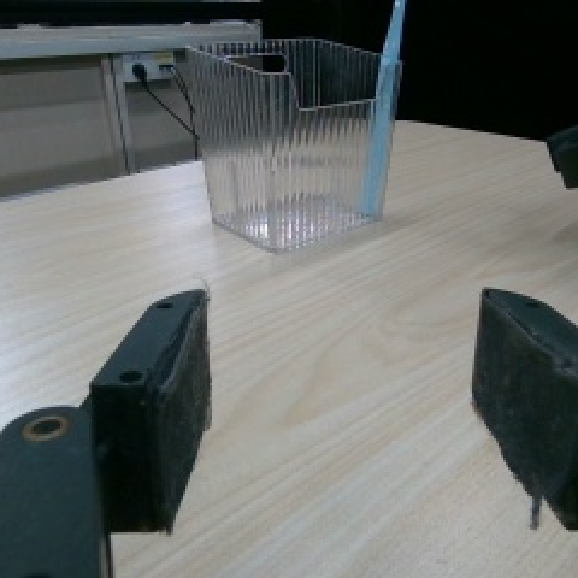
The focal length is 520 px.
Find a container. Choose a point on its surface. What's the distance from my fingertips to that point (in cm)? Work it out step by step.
Where the fingertips would meet: at (345, 323), depth ~ 11.4 cm
Container: at (295, 162), depth ~ 30.0 cm
Ahead = object depth - fingertip depth = 30.0 - 11.4 = 18.6 cm
Right of the fingertips ~ -1.3 cm
Down from the fingertips ~ -8.0 cm
Straight-line distance = sqrt(ahead**2 + right**2 + down**2) = sqrt(18.6**2 + (-1.3)**2 + (-8.0)**2) = 20.3 cm
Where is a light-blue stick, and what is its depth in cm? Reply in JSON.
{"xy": [384, 104], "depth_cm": 32.1}
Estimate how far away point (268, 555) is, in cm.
14.5
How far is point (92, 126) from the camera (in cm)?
153.5
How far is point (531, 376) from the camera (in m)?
0.08
